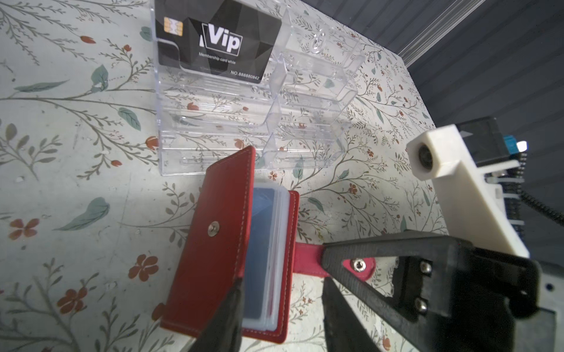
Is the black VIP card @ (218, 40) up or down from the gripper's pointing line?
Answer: up
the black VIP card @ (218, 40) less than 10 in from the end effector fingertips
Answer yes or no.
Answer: yes
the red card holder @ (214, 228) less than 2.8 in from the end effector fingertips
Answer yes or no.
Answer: yes
